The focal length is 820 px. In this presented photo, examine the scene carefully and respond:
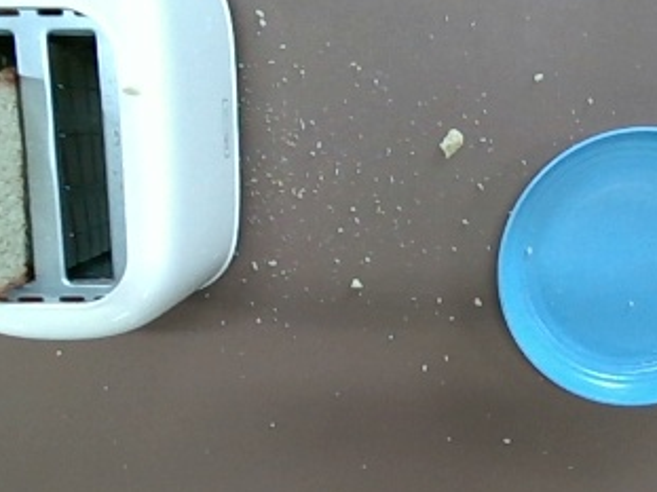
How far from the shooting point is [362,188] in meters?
0.585

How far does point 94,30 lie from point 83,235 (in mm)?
116

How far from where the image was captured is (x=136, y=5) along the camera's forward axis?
42.5cm

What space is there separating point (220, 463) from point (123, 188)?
10.94 inches

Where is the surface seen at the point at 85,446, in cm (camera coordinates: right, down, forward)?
(-18.1, 15.2, 64.3)

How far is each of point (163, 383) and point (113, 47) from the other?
0.936ft

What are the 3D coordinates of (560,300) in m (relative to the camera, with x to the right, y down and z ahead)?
(0.168, 0.040, 0.574)

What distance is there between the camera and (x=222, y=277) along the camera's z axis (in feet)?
1.996

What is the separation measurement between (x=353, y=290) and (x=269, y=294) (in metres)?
0.062

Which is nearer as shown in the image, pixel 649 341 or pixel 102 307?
pixel 102 307

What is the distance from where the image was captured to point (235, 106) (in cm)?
57.2

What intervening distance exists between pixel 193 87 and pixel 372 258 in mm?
186

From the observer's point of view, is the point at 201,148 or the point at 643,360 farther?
the point at 643,360

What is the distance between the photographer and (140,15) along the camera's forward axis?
1.398 ft

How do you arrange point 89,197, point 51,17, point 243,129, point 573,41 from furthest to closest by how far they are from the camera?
point 243,129, point 573,41, point 89,197, point 51,17

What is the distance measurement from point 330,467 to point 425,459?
0.238 feet

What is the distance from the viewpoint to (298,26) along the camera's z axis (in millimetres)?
572

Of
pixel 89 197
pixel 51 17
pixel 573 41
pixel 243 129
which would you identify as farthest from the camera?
pixel 243 129

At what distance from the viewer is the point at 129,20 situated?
1.392 feet

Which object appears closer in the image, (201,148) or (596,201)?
(201,148)

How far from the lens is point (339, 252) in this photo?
595 millimetres

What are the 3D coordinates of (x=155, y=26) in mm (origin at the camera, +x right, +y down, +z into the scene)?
(-86, -111, 431)

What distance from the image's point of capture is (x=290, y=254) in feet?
1.966
